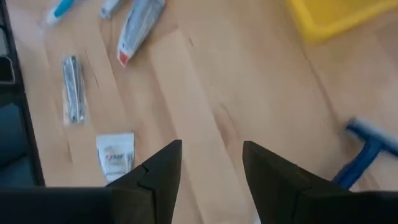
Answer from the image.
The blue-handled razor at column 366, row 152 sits 143 millimeters from the camera.
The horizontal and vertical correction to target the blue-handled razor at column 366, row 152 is 111 millimeters right and 21 millimeters down.
